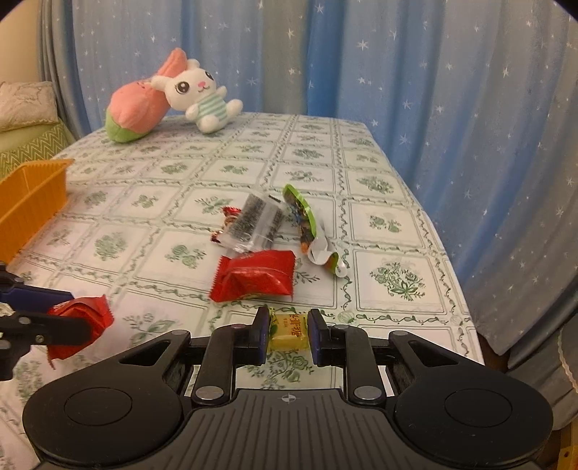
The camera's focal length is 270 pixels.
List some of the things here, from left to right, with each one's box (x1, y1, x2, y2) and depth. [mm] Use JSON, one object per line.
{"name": "pink plush toy", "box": [105, 48, 187, 143], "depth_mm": 412}
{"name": "white bunny plush toy", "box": [151, 59, 243, 134], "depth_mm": 456}
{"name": "clear plastic snack packet", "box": [217, 193, 285, 253], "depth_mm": 244}
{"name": "clear plastic snack packet", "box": [283, 184, 347, 278], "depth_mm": 227}

